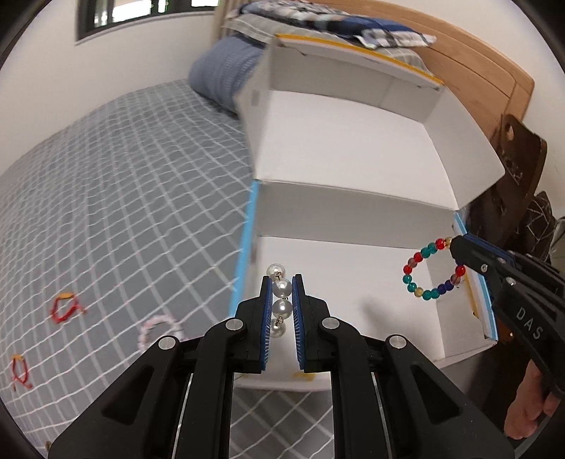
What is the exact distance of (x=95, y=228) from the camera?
1.061 ft

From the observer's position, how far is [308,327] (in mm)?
73

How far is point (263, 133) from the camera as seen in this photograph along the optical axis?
0.953 ft

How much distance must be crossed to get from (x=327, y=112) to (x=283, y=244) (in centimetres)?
23.9

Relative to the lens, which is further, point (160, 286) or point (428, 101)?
point (428, 101)

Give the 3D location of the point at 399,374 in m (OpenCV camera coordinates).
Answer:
(0.033, 0.040, 0.044)

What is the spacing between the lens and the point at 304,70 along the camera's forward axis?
30.4 cm

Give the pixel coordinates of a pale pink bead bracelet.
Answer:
[161, 326]

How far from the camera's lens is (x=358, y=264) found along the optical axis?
33.7cm

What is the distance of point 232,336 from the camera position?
65 millimetres

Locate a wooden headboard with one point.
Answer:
(494, 73)

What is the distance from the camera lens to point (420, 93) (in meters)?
0.298

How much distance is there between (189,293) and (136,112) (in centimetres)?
78.0

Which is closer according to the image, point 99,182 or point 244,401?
point 244,401

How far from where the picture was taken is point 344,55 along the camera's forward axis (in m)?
0.264

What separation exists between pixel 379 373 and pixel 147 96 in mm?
1067

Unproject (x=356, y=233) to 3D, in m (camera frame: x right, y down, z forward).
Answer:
(0.122, 0.003, 0.337)

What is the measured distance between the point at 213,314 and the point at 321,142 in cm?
28.3

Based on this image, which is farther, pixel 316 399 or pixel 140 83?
pixel 140 83
